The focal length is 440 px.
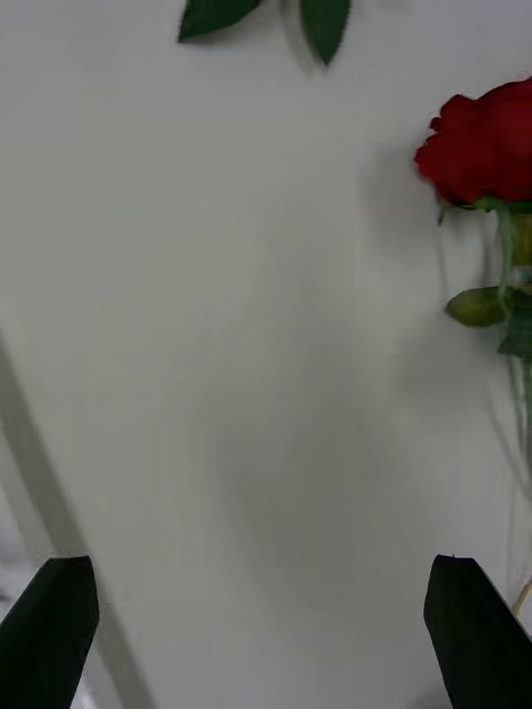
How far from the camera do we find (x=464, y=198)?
0.269 meters

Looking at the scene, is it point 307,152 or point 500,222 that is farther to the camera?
point 500,222

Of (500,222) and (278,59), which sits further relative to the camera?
(500,222)

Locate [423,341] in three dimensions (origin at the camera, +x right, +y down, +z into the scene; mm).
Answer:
(114, -9, 308)

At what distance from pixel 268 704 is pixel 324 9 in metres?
0.454

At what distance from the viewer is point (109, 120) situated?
0.787 feet

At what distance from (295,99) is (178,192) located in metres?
0.095

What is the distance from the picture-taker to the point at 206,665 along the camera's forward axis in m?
0.285

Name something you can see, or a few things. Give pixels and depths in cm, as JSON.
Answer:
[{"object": "rose", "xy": [489, 143], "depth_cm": 23.9}]

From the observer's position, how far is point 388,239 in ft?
0.963

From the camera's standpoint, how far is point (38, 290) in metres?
0.238

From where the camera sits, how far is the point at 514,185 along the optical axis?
24.2 centimetres

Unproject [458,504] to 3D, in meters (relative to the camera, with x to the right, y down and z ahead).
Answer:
(0.148, 0.115, 0.329)

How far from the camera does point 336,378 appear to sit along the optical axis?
0.292m

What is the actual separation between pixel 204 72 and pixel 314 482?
0.265 metres

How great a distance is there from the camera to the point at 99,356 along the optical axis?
0.250 m

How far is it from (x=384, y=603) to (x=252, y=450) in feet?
0.528

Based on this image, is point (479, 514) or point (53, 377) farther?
point (479, 514)
